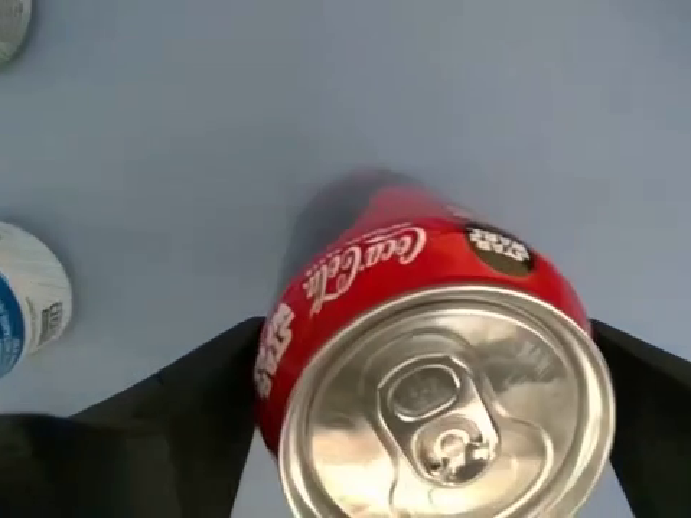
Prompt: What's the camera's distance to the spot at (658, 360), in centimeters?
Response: 8.0 centimeters

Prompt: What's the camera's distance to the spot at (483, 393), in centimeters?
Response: 7.2 centimeters

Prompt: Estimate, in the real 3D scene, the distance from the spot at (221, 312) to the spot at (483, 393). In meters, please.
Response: 0.130 meters

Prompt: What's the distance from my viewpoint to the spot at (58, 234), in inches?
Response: 7.1 inches

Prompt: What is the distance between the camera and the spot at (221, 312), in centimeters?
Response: 18.3 centimeters

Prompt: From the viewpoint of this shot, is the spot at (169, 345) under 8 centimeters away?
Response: no

